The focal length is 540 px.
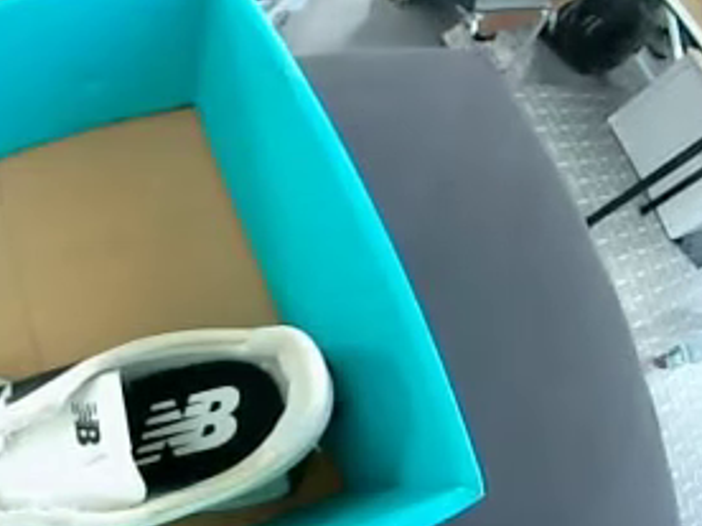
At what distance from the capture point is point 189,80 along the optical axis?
34.4 centimetres

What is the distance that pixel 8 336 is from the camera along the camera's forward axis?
0.267 meters

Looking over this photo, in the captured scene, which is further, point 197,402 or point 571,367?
point 571,367

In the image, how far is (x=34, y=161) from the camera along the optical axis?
31.4 cm

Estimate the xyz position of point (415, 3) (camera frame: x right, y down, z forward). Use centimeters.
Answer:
(27.5, -97.5, 182.9)

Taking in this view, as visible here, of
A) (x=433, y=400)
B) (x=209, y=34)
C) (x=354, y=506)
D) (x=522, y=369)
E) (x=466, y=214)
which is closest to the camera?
(x=433, y=400)

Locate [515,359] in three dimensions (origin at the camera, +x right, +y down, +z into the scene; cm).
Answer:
(12.6, 6.7, 39.2)

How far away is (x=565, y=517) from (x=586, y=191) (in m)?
1.575

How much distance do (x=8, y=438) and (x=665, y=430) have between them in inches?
70.54

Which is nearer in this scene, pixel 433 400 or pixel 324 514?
pixel 433 400

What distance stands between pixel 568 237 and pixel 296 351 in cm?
35.3

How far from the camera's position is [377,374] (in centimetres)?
23.7

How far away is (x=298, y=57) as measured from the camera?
0.441m

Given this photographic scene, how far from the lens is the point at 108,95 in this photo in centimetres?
31.6

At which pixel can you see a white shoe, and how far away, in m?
[87, 443], 0.175 m

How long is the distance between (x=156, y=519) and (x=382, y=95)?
384mm

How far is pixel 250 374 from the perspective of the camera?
10.30 inches

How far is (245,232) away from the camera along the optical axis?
0.345 meters
